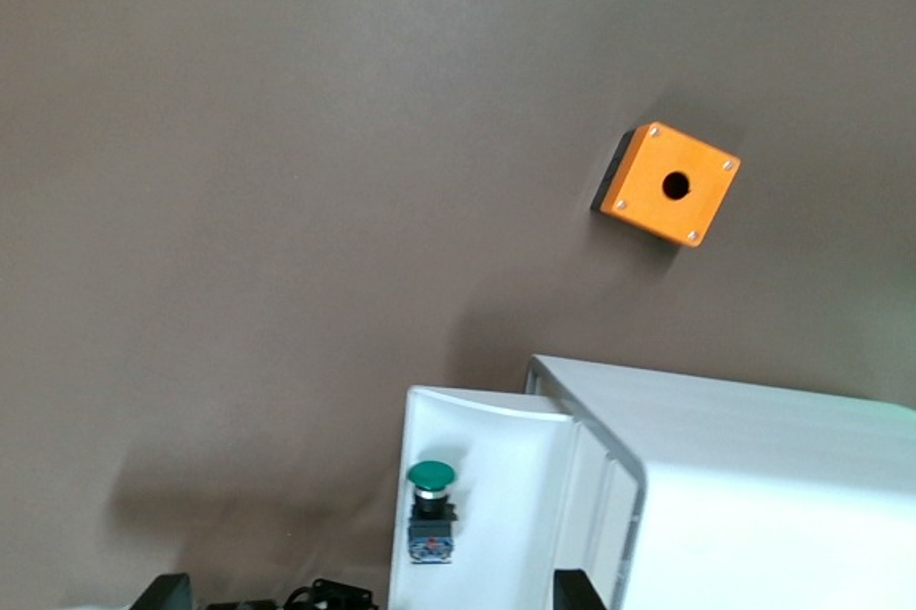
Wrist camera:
Best lateral move for the gripper to clear the orange box at x=667, y=181: left.
Carrying the orange box at x=667, y=181 to the green-capped button means a horizontal move to the left in the frame.
Gripper direction (vertical, image) to get away from the orange box at x=667, y=181: down.
The vertical direction in the picture that takes the green-capped button to the orange box at x=667, y=181 is up.
